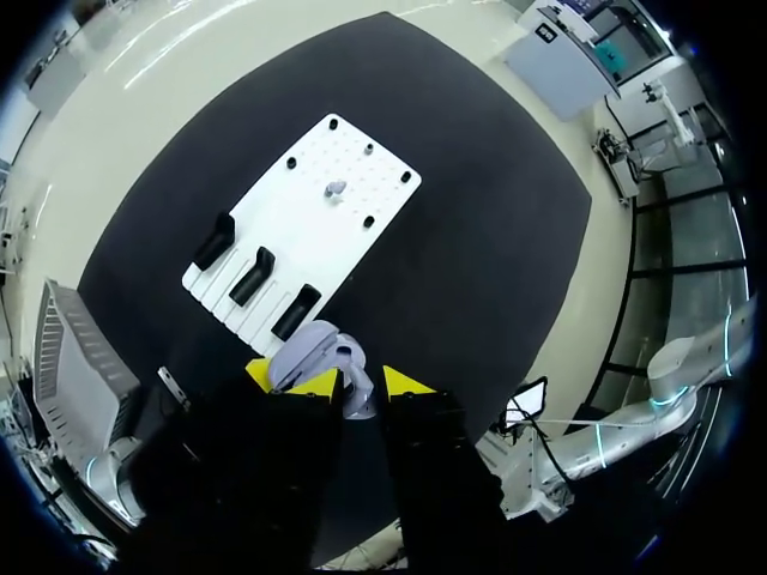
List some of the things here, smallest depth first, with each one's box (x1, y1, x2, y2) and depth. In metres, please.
black plastic handle: [193, 213, 235, 271], 0.238 m
black plastic handle: [229, 247, 276, 307], 0.243 m
black plastic handle: [271, 284, 321, 341], 0.254 m
small gray plastic part: [325, 181, 346, 198], 0.262 m
white pegboard tray: [182, 114, 422, 356], 0.285 m

